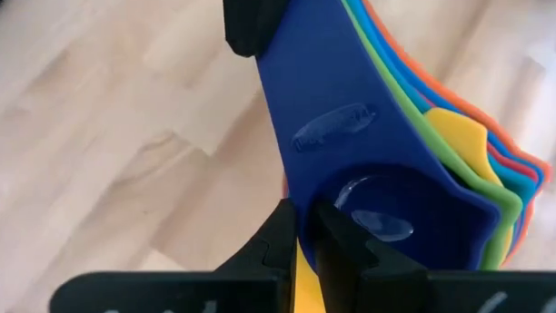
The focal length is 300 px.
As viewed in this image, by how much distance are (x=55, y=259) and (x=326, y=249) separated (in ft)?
0.683

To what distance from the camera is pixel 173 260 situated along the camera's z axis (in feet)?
0.704

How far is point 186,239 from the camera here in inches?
8.63

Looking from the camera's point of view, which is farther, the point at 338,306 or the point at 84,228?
the point at 84,228

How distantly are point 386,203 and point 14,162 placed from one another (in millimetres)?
247

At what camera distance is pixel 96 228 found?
0.209m

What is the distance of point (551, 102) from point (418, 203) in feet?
1.114

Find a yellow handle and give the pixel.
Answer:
[304, 286]

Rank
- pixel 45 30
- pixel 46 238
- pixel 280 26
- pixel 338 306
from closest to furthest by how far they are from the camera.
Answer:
pixel 338 306 < pixel 280 26 < pixel 46 238 < pixel 45 30

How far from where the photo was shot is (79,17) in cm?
23.6

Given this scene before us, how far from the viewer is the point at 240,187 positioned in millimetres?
235

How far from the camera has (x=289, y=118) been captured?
0.331ft

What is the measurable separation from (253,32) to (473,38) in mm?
320

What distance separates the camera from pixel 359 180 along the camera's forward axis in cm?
10.2

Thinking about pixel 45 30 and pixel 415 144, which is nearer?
pixel 415 144

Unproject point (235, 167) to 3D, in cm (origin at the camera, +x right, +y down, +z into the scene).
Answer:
(-3.4, 0.9, 23.7)

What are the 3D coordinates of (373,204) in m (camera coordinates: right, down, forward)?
(0.034, 0.017, 0.106)

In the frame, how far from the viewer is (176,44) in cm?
24.8
